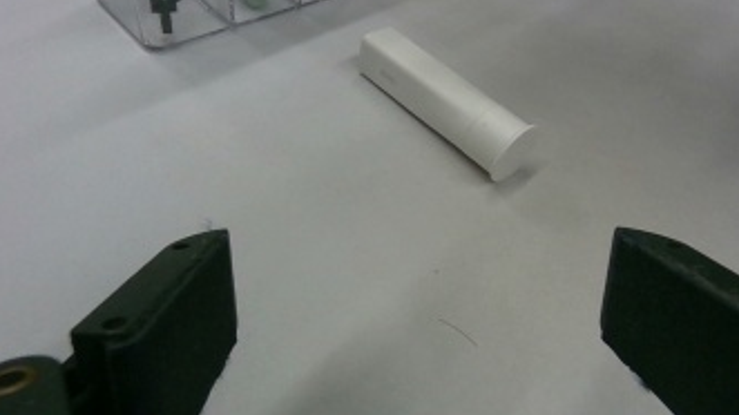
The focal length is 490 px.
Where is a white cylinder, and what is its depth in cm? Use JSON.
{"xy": [474, 123], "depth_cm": 19.2}
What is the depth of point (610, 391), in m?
0.152
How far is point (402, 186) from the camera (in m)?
0.193
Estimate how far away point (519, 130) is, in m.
0.185
